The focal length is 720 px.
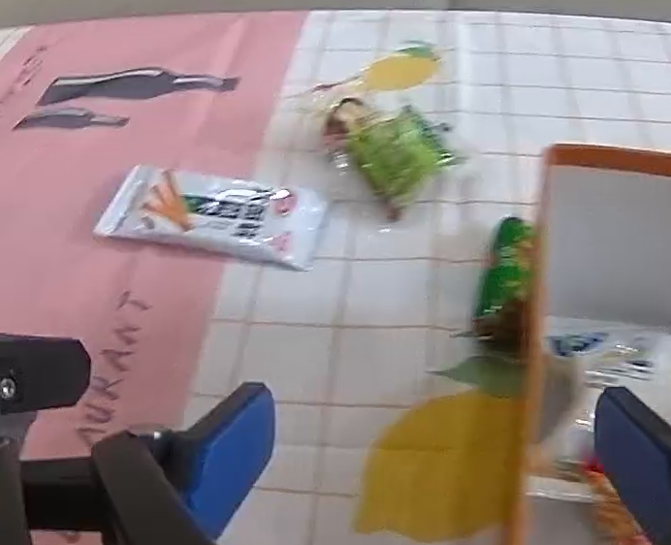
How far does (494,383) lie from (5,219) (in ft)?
1.104

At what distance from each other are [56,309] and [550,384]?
27.6 cm

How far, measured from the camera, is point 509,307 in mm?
355

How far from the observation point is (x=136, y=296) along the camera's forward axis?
407mm

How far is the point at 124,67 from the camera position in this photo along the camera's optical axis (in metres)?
0.583

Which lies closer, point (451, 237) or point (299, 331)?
point (299, 331)

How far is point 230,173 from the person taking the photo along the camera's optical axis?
0.473 meters

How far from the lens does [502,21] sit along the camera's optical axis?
23.23 inches

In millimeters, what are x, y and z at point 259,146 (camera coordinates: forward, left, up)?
(491, 53, 85)

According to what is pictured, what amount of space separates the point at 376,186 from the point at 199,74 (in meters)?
0.216

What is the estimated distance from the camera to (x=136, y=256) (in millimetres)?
429

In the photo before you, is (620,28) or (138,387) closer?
(138,387)

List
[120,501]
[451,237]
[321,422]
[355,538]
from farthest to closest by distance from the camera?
[451,237], [321,422], [355,538], [120,501]

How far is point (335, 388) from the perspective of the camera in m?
0.356

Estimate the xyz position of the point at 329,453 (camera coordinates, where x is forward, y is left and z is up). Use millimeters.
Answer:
(331, 4, -84)

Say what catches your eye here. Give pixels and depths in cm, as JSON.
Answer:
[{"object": "small green packet", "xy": [506, 266], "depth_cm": 37.2}, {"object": "green crinkly packet", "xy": [399, 148], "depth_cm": 42.4}]

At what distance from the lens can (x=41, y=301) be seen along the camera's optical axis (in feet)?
1.344

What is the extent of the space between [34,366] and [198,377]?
7.63 inches
